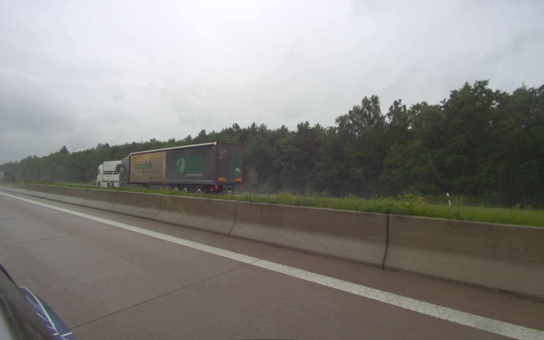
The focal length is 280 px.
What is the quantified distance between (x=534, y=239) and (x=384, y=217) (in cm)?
174

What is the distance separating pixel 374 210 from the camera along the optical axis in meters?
4.72

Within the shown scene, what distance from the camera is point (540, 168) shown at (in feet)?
101

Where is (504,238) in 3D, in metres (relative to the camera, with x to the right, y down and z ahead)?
(2.95, 0.84, 3.52)

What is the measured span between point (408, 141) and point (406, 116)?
8343 mm

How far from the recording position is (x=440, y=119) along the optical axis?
4336 centimetres

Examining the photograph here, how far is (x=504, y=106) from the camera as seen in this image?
1387 inches

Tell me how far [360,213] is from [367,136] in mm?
50944

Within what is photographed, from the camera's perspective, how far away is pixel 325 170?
51083mm

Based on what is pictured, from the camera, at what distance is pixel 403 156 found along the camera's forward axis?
47.6m

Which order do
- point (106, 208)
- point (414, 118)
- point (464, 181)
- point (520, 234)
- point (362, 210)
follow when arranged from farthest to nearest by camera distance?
point (414, 118) → point (464, 181) → point (106, 208) → point (362, 210) → point (520, 234)

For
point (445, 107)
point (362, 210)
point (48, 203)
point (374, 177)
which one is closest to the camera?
point (362, 210)

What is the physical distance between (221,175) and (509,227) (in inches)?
630

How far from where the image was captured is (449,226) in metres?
3.96

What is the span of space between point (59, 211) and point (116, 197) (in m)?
2.85

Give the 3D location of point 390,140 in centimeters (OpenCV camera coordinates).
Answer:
(2510, -565, 5801)

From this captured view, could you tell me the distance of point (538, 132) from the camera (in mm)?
31541

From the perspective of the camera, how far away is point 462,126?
38.1 meters

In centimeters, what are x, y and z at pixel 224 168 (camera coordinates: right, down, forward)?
(-289, -7, 1880)

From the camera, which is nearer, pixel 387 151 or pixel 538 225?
pixel 538 225

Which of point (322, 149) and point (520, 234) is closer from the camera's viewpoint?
point (520, 234)

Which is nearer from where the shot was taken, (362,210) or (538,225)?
(538,225)

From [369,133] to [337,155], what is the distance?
23.0ft
